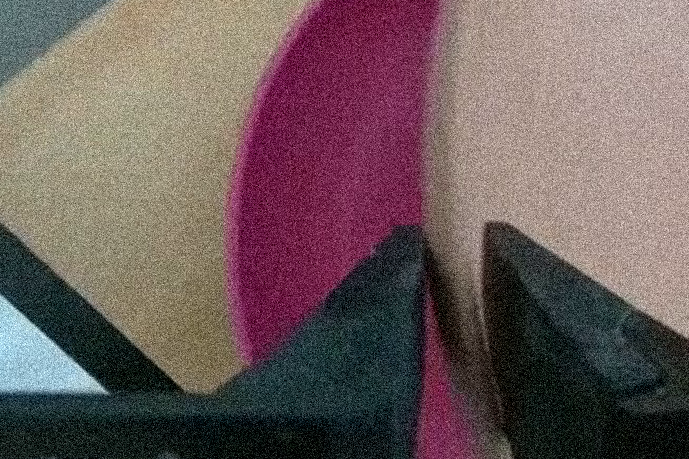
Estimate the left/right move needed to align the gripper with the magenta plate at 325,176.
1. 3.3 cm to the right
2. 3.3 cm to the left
2. 3.3 cm to the left
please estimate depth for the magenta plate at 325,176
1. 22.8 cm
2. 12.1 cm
1. 22.8 cm
